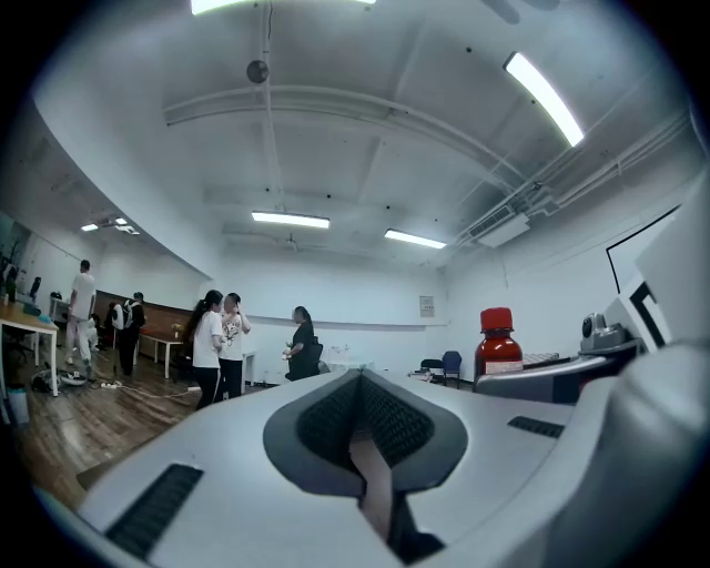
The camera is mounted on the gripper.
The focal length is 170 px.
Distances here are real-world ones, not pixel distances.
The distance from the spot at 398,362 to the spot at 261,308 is 3.63 metres.
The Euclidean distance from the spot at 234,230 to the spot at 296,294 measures 2.22 metres.
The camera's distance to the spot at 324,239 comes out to 4.06 metres.
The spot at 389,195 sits 2.93 metres from the camera.
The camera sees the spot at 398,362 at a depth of 4.05 metres.
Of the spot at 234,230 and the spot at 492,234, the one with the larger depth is the spot at 234,230.
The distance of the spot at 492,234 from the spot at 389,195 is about 2.19 metres.
